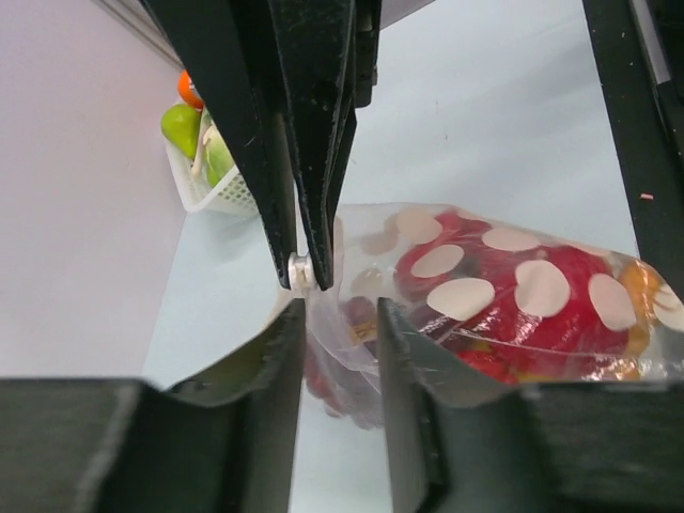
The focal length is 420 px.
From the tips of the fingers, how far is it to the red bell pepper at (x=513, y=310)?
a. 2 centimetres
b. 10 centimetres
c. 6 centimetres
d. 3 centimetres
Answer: b.
